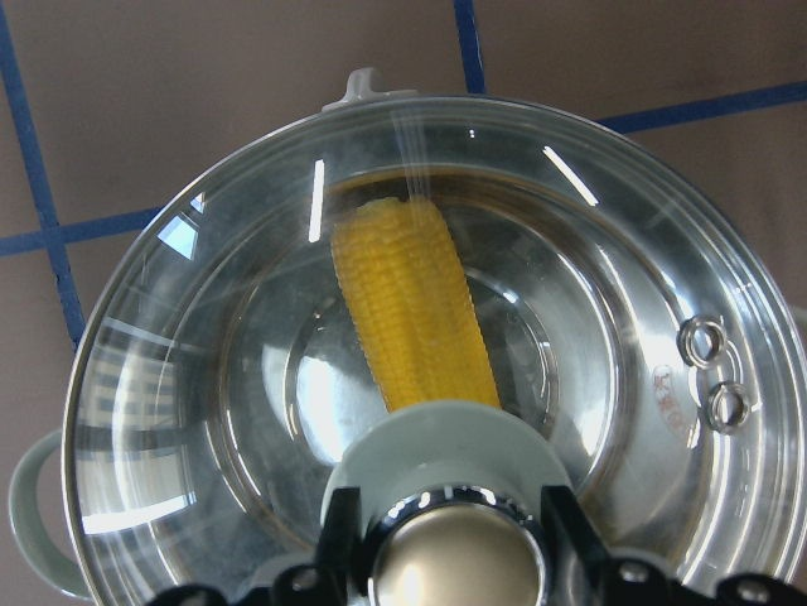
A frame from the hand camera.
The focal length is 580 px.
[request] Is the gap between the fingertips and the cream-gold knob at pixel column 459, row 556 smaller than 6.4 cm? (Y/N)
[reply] Y
